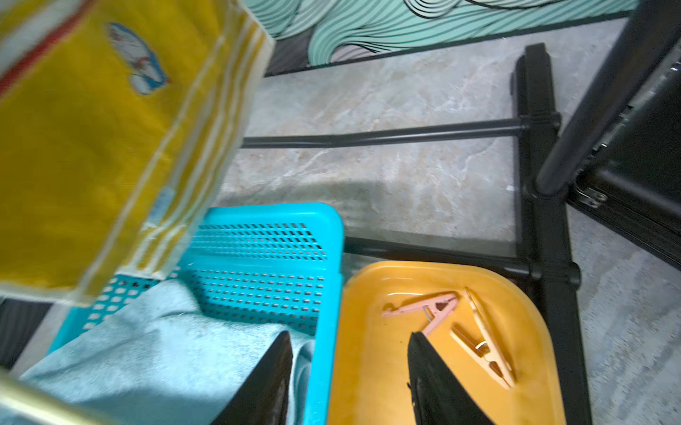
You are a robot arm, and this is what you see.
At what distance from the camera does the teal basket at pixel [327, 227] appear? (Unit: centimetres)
That's 22.7cm.
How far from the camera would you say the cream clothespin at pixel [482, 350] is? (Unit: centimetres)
Roughly 22.3cm from the viewpoint.
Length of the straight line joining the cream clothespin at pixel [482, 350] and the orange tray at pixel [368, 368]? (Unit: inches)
I get 4.4in.
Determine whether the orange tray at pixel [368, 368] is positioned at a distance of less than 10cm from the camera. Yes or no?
No.
